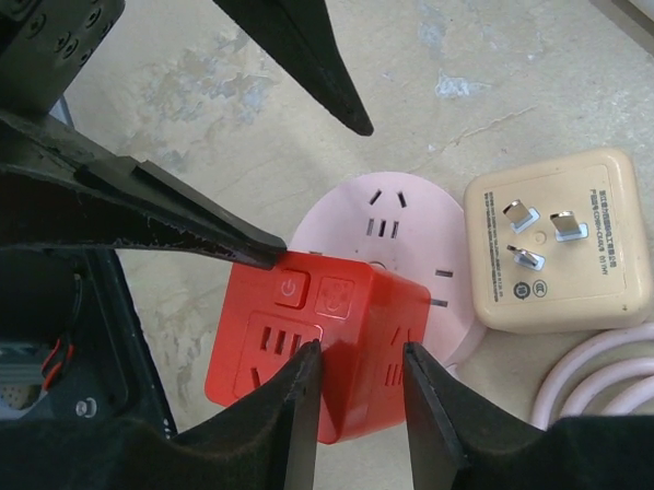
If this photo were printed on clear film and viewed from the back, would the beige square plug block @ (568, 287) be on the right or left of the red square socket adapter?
Left

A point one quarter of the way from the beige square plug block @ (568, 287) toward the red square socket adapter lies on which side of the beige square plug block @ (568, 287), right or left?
Left

